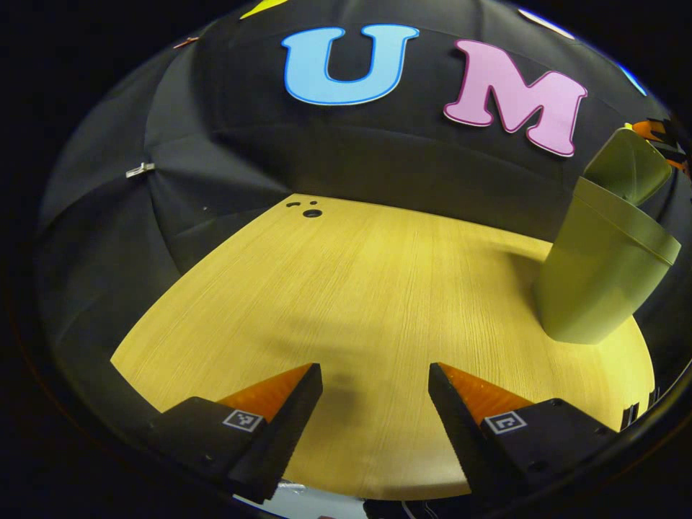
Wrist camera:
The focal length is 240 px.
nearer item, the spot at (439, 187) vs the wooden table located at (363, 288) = wooden table located at (363, 288)
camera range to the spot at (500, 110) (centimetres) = 34.2
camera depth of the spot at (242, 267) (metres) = 0.459
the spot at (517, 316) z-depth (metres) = 0.329
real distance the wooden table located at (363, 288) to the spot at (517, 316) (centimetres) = 29.5
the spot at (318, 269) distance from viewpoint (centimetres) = 45.4
